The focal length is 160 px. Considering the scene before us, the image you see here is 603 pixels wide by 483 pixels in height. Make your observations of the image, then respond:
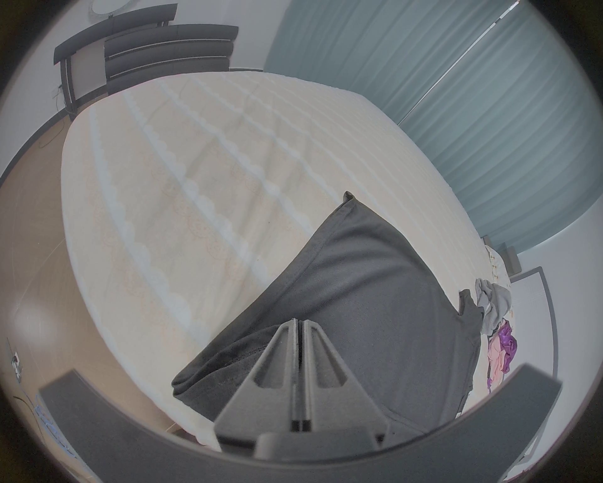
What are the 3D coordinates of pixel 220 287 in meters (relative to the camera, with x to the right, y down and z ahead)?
(-0.069, 0.039, 0.129)

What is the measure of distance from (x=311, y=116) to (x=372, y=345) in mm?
444

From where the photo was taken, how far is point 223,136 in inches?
7.63

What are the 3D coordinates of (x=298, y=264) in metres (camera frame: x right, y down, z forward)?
(-0.002, 0.023, 0.165)

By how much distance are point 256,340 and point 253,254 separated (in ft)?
0.251

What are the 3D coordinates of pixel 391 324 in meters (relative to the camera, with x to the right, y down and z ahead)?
(0.116, 0.107, 0.181)

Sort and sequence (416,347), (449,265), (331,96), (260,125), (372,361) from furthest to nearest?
(331,96), (449,265), (260,125), (416,347), (372,361)

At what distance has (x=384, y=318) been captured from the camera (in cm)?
18.0

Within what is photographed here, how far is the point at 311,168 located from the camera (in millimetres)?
237

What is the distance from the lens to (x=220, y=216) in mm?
152

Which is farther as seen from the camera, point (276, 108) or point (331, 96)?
point (331, 96)

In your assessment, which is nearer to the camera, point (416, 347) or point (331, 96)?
point (416, 347)

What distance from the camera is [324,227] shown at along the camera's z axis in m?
0.198

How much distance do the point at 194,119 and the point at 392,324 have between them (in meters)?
0.410

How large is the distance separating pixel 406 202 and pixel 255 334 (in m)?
0.396

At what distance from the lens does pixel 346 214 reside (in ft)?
0.715

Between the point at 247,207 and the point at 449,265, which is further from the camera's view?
the point at 449,265

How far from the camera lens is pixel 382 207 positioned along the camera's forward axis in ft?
0.908

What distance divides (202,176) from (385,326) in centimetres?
28.0

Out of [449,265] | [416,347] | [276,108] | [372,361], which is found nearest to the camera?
[372,361]

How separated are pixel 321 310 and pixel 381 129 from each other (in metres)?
0.746

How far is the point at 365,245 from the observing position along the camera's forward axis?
0.213 m

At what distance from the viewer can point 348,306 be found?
6.55 inches
